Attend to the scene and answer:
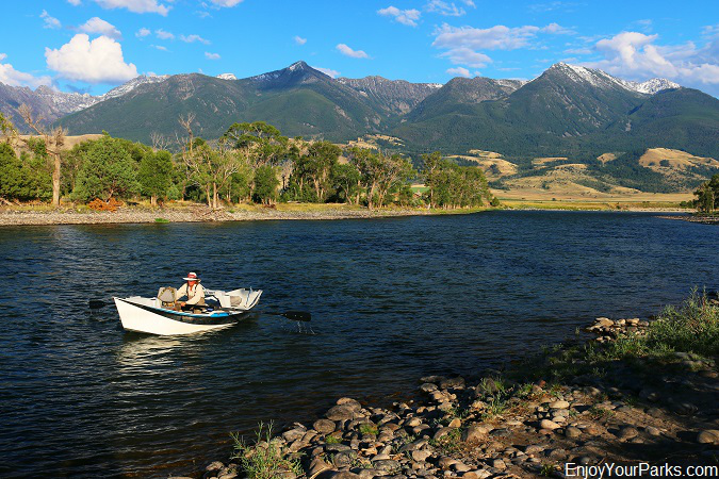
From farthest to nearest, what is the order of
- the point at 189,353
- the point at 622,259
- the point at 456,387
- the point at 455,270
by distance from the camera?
the point at 622,259 → the point at 455,270 → the point at 189,353 → the point at 456,387

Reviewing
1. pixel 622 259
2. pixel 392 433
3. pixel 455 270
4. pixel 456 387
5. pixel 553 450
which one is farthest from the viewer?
pixel 622 259

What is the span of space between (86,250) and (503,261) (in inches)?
1821

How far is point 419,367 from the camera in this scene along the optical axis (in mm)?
18781

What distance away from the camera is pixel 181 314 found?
2219 cm

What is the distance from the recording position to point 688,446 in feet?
33.1

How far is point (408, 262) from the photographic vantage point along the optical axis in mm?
48938

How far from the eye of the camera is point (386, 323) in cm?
2552

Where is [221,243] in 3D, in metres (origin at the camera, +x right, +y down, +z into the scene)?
(-18.56, 0.50, 60.66)

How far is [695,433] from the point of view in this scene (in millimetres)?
10695

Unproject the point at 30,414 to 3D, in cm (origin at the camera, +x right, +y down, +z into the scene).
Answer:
(-1033, 550, 1420)

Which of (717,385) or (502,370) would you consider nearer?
(717,385)

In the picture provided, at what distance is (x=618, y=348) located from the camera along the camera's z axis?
1734 centimetres

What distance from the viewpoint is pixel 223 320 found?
23641 mm

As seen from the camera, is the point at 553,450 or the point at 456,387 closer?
the point at 553,450

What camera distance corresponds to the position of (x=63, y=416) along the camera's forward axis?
1413 cm

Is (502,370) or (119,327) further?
(119,327)

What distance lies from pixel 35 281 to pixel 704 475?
4015 cm

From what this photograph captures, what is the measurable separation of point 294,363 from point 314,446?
764 cm

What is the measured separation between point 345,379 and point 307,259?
107ft

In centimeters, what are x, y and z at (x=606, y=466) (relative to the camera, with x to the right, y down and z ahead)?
(517, 475, 946)

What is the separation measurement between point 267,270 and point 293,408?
90.4 ft

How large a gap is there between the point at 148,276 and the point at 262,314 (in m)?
15.5
